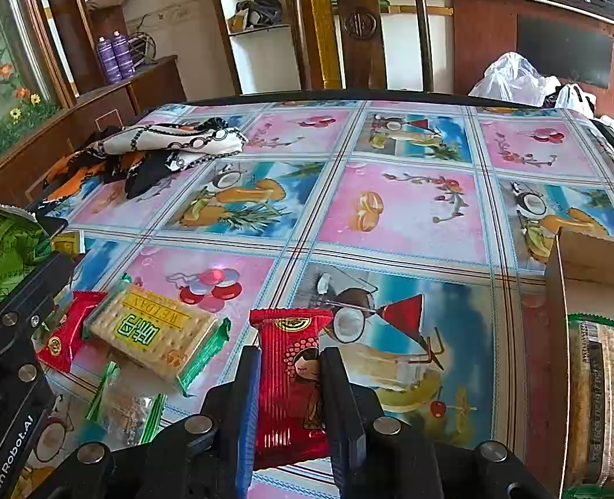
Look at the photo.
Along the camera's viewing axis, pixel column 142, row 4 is 128.9 cm out.
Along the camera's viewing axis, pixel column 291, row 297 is 22.7 cm out.
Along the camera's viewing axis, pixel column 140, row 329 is 19.7 cm out.
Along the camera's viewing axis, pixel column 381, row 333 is 20.0 cm out.
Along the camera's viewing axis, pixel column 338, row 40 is 126.8 cm out.
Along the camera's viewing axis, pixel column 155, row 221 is 32.2 cm out.
